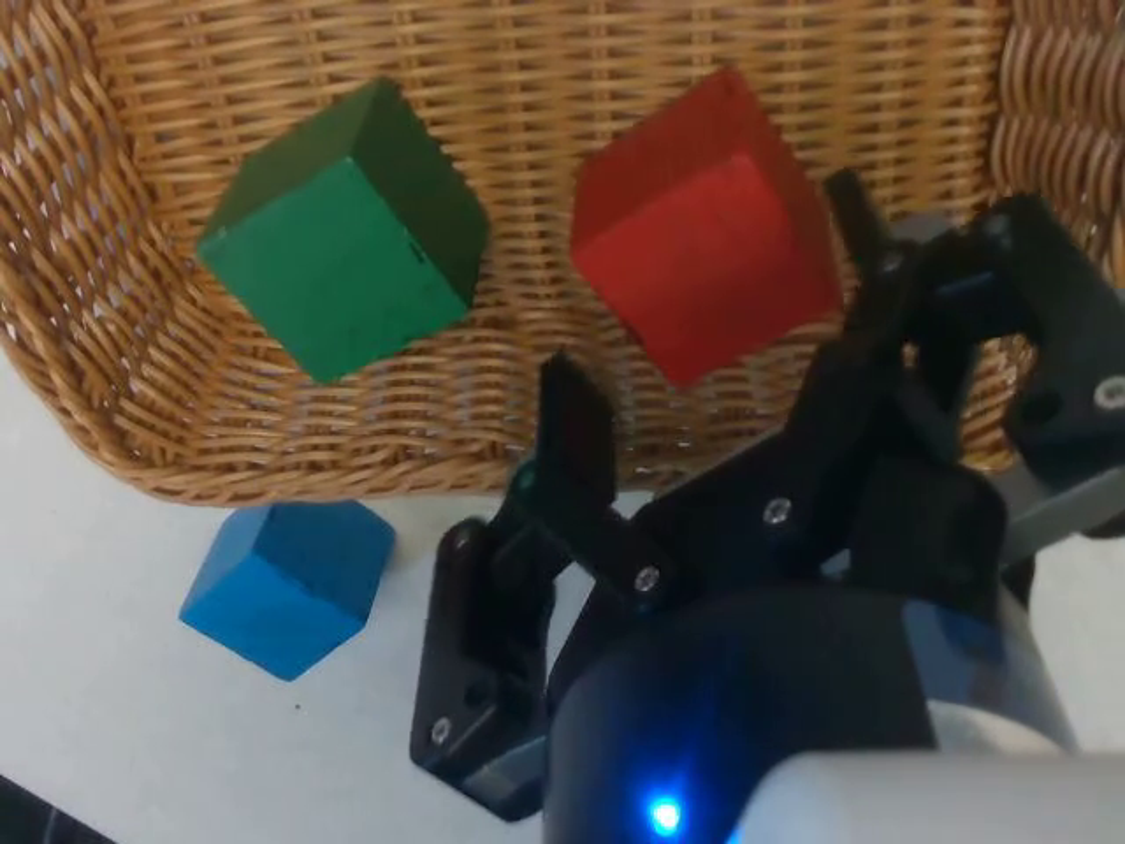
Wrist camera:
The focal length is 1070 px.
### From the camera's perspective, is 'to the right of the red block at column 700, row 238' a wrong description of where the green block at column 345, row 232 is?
Yes.

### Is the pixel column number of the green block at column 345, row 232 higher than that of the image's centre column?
No.

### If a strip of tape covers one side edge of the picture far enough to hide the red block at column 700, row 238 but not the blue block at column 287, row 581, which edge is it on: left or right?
Right.

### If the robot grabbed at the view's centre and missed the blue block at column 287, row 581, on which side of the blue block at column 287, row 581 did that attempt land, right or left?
Right.

